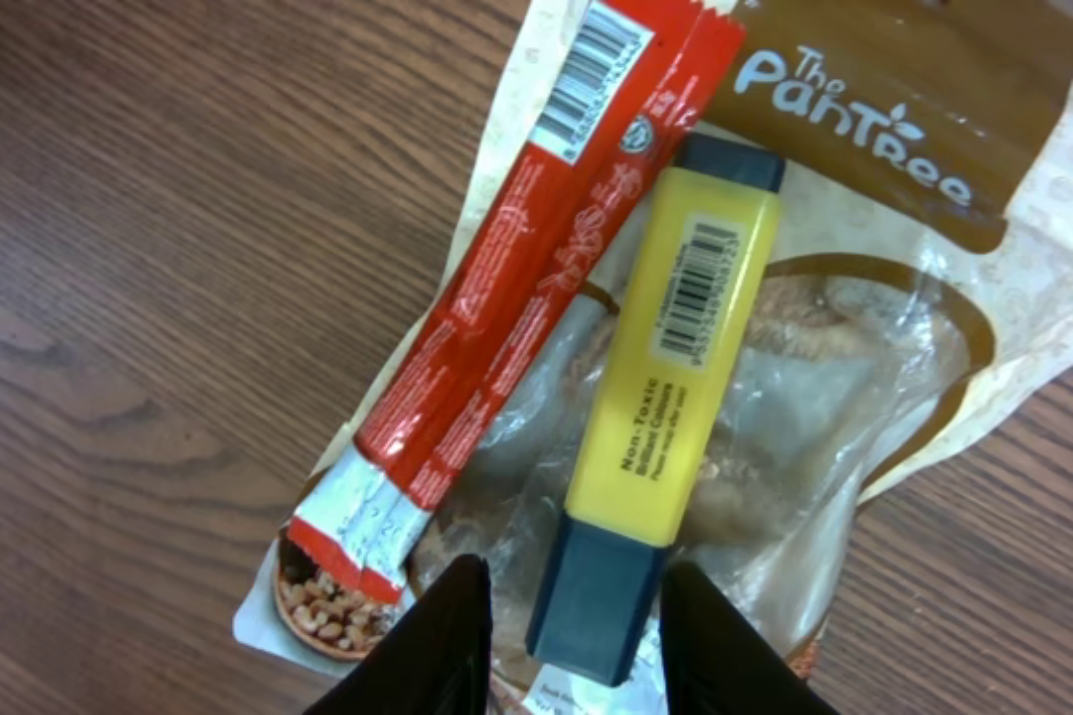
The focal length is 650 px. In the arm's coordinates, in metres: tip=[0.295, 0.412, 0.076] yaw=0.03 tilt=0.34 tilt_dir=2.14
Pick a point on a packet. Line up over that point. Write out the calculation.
Packet: pixel (1000, 235)
Going straight down, the gripper lands at: (614, 506)
Offset right in the image ≈ 0.075 m
Offset up in the image ≈ 0.054 m
Image right, in the arm's axes = (cos(yaw), sin(yaw)) = (cos(0.03), sin(0.03)) = (1.000, 0.030)
Image up, in the arm's axes = (-sin(yaw), cos(yaw)) = (-0.030, 1.000)
Move = offset right · image right + offset up · image up = 0.075 · (1.000, 0.030) + 0.054 · (-0.030, 1.000) = (0.073, 0.056) m
Goal = tip + move = (0.295, 0.412) + (0.073, 0.056) = (0.368, 0.468) m
Length of the move = √(0.073² + 0.056²) = 0.092 m
Lined up to begin with (within 0.02 m)? 0.092 ≥ 0.02, so no
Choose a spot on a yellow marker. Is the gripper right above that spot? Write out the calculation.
Yellow marker: pixel (714, 221)
Going straight down, the gripper lands at: (614, 506)
Offset right in the image ≈ 0.018 m
Offset up in the image ≈ 0.056 m
Image right, in the arm's axes = (cos(yaw), sin(yaw)) = (cos(0.03), sin(0.03)) = (1.000, 0.030)
Image up, in the arm's axes = (-sin(yaw), cos(yaw)) = (-0.030, 1.000)
Move = offset right · image right + offset up · image up = 0.018 · (1.000, 0.030) + 0.056 · (-0.030, 1.000) = (0.016, 0.057) m
Goal = tip + move = (0.295, 0.412) + (0.016, 0.057) = (0.311, 0.469) m
Length of the move = √(0.016² + 0.057²) = 0.059 m
Lined up (within 0.02 m)? 0.059 ≥ 0.02, so no
